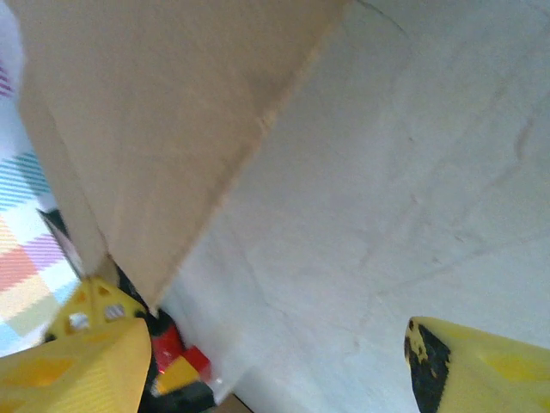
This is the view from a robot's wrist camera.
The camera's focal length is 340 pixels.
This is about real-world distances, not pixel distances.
pixel column 184, row 306 ↔ pixel column 255, row 244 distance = 8.2 inches
depth reading for pixel column 110, row 318 = 7.3 inches
pixel column 255, row 244 distance from viewpoint = 8.2 inches
deeper of pixel column 184, row 306 and pixel column 349, row 249 = pixel column 184, row 306
camera depth of pixel column 441, row 249 = 4.9 inches
depth at pixel column 443, row 280 = 5.1 inches
